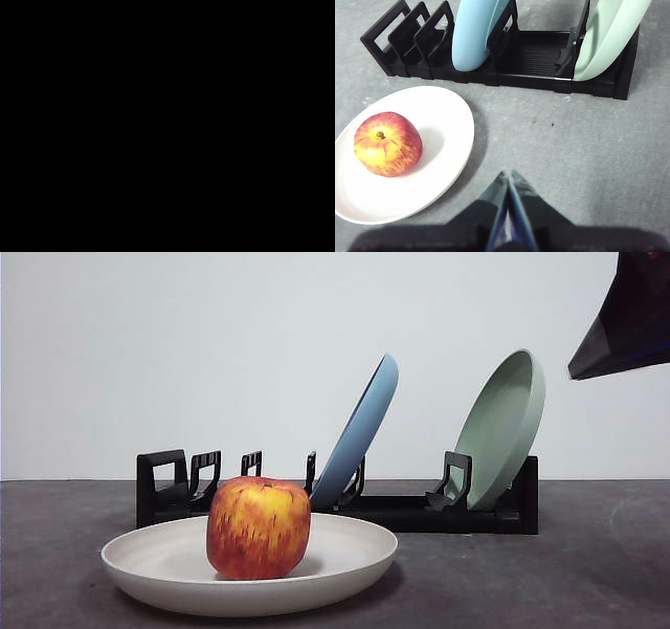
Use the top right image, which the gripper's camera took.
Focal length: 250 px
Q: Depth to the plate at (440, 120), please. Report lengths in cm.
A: Approx. 35.7 cm.
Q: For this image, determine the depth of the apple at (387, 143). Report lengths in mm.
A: Approx. 272 mm.
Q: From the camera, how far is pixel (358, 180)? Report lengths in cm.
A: Approx. 32.3 cm.
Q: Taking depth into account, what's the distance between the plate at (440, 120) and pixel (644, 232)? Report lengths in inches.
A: Approx. 12.8 in.
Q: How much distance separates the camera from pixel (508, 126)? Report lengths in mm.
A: Approx. 331 mm.
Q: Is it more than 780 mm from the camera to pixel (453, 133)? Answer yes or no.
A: No.
